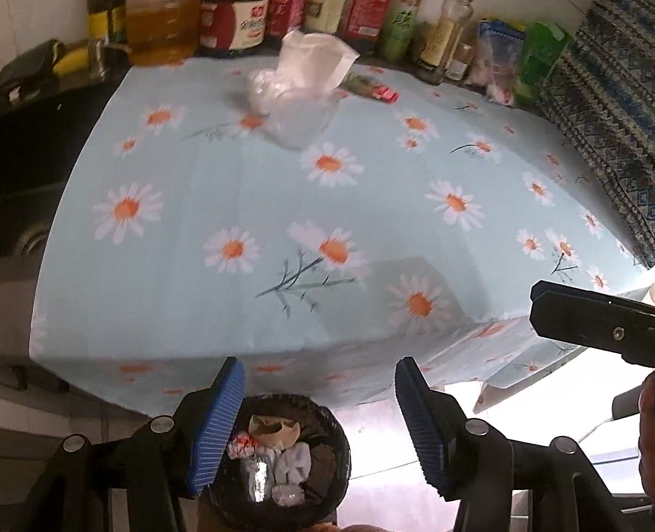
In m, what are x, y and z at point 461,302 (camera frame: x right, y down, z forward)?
(0.109, 0.029, 0.243)

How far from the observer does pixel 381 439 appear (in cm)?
98.5

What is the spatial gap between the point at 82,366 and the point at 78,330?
0.029m

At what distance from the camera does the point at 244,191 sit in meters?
0.256

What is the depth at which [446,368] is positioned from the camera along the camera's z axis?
1.362 ft

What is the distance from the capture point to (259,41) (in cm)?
39.0

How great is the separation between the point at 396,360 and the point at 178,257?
8.29 inches

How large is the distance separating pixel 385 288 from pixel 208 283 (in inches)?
5.03

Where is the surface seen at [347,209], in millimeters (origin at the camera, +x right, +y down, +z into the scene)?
(17, -48, 267)

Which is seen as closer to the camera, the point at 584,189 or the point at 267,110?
the point at 267,110

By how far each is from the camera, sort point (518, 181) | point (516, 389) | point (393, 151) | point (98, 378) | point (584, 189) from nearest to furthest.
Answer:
point (98, 378), point (393, 151), point (518, 181), point (584, 189), point (516, 389)

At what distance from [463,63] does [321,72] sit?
358 mm

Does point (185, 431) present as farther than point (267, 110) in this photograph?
No

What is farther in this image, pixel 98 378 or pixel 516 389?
pixel 516 389

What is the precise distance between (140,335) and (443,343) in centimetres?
24.1

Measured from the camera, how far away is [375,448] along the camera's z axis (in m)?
0.963

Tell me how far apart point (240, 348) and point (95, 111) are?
0.450 m

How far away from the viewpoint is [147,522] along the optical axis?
4.0 cm

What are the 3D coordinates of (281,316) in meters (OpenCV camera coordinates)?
(-0.030, 0.033, 0.208)

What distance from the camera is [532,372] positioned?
624mm

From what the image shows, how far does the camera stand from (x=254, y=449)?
19.30 inches

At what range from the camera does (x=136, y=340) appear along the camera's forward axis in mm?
177

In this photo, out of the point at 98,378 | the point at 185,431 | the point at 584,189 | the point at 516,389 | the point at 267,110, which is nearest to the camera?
the point at 185,431
